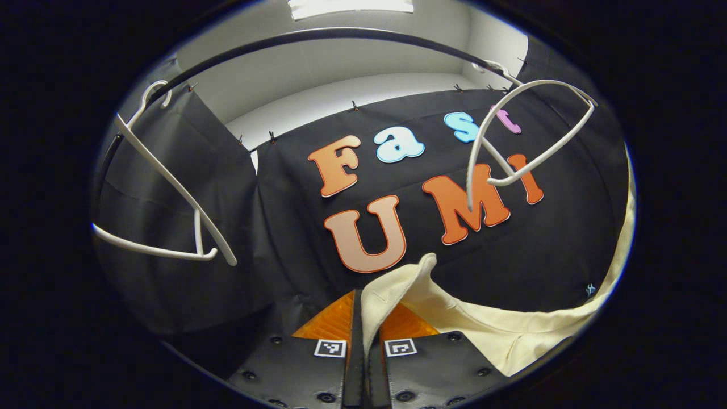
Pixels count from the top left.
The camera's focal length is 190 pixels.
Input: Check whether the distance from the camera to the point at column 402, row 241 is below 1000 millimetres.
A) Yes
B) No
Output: A
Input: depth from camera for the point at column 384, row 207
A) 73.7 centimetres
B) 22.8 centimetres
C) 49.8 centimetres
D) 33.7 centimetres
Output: A
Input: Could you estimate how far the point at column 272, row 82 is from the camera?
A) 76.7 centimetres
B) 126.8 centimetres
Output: B
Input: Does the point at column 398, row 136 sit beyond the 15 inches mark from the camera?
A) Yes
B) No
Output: A
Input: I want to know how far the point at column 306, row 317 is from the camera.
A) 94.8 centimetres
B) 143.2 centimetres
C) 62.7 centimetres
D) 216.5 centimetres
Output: C
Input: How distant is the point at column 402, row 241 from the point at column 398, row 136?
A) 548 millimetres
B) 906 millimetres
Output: A
